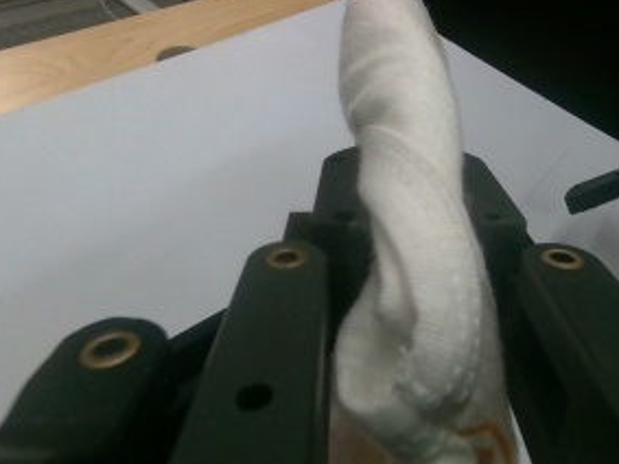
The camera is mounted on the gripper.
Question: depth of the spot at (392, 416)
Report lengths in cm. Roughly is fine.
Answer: 7 centimetres

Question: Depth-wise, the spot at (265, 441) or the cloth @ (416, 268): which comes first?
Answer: the spot at (265, 441)

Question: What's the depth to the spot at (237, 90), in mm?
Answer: 402 millimetres

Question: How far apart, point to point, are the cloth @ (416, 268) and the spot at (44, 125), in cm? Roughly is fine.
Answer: 34 centimetres

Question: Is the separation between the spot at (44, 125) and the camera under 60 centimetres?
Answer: yes

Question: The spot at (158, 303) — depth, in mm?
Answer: 268 millimetres

